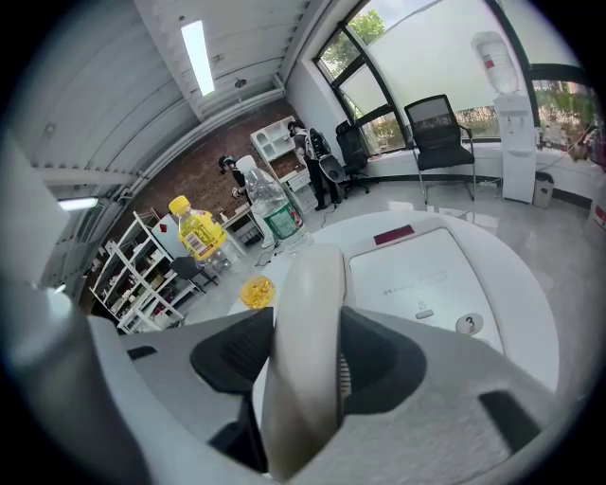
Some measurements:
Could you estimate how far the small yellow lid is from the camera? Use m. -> 0.23m
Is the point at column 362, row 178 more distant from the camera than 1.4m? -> yes
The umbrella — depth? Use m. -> umbrella not visible
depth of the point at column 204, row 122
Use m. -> 1.92m
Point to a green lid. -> green lid not visible
